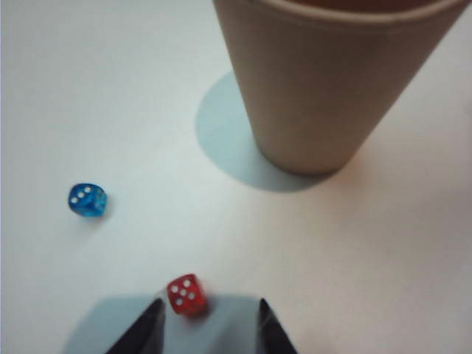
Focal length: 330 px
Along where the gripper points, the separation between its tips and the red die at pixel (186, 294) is 0.024 m.
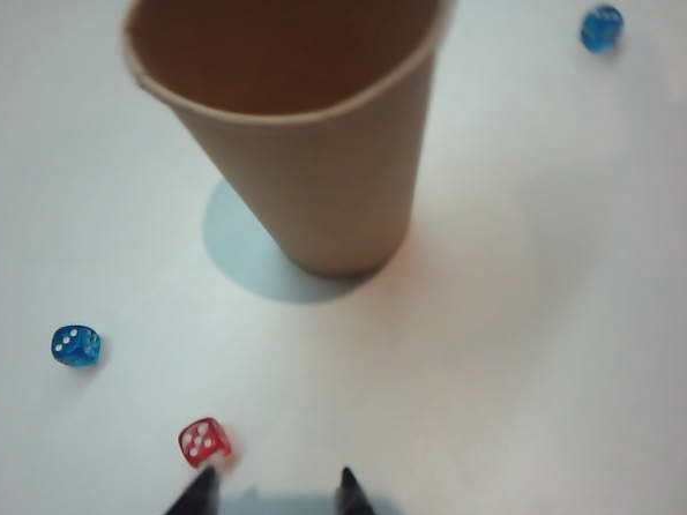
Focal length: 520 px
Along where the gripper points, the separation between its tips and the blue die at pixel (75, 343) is 0.082 m.
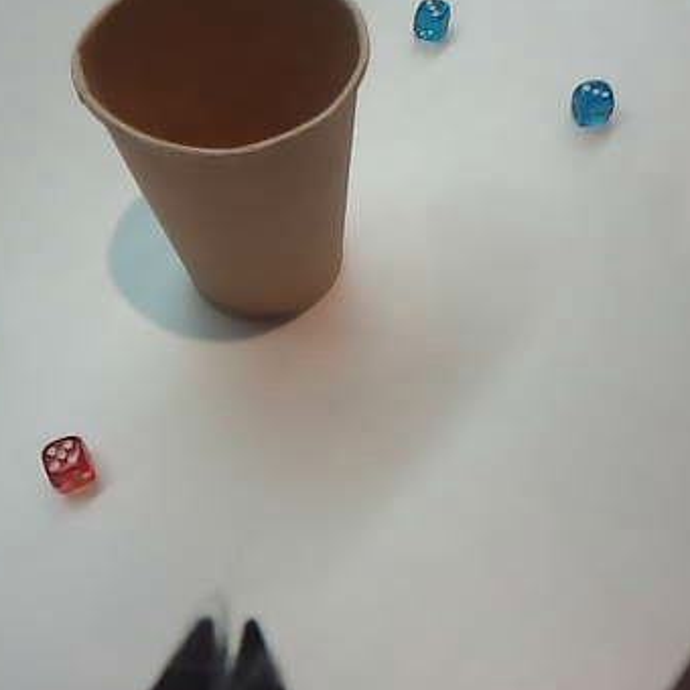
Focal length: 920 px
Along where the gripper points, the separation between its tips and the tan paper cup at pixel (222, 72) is 0.211 m.
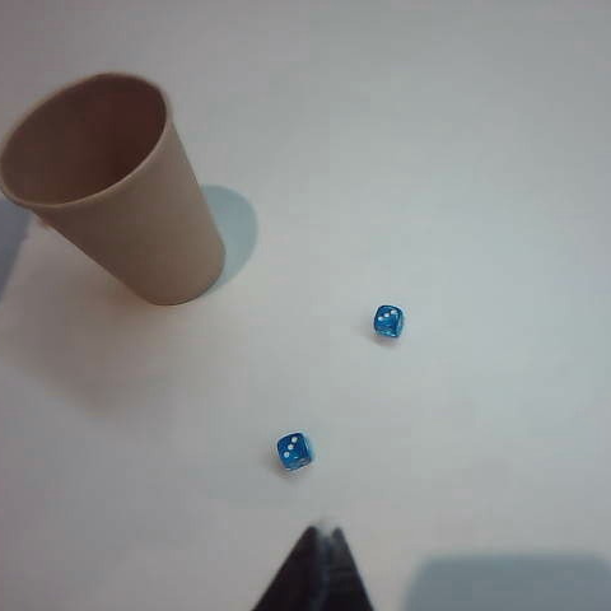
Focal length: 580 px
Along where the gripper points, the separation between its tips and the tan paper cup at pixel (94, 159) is 0.211 m.
